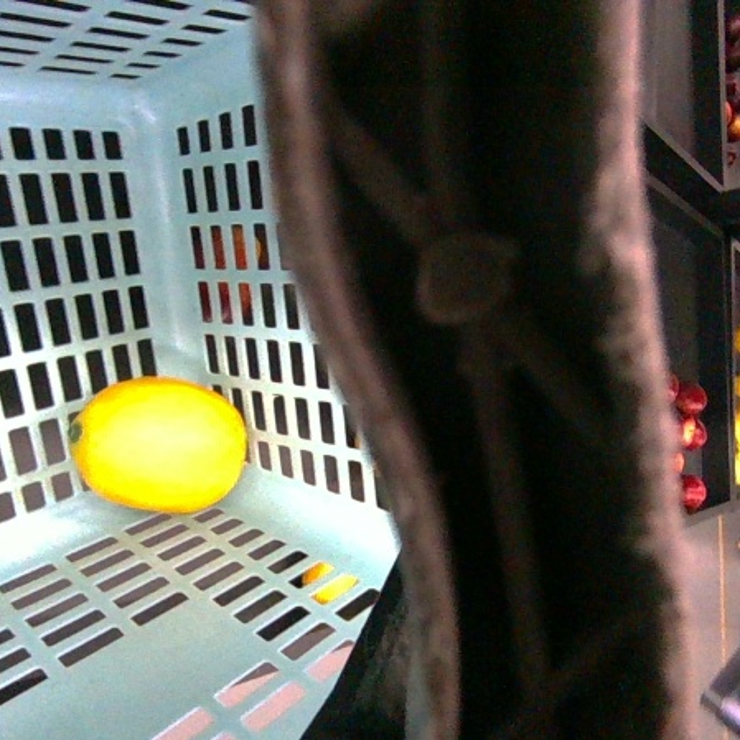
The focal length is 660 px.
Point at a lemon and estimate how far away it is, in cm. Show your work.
Pixel: (160, 445)
Endpoints: (71, 444), (248, 444)
Span in the image = 248 - 71 = 177 px
Physical span ≈ 8.1 cm
Depth = focal length × physical span / span in the image = 660 × 8.1 / 177 = 30.2 cm
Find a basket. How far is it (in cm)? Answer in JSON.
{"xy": [9, 99], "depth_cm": 27.4}
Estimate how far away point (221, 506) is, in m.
0.342
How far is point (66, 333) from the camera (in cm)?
30.6
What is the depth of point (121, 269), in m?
0.318
